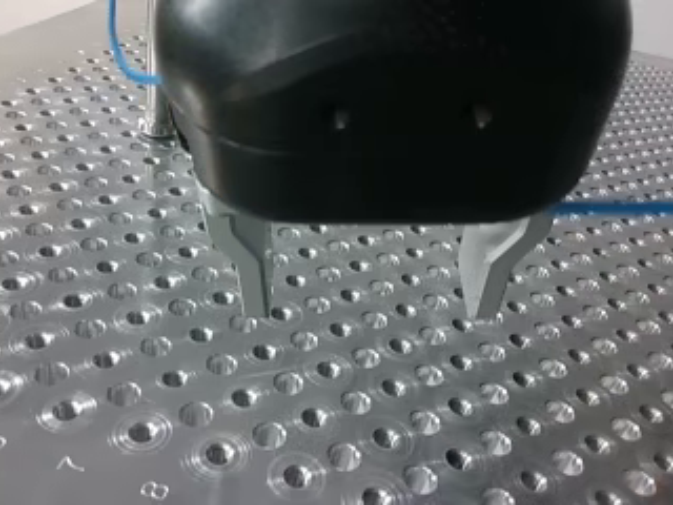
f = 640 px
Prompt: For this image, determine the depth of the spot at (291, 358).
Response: 7.5 inches

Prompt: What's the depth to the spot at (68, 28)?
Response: 16.2 inches

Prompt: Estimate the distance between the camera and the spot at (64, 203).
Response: 9.5 inches

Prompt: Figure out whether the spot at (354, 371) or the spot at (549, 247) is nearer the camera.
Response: the spot at (354, 371)

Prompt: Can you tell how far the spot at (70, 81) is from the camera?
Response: 13.4 inches

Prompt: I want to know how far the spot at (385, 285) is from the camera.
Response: 9.2 inches

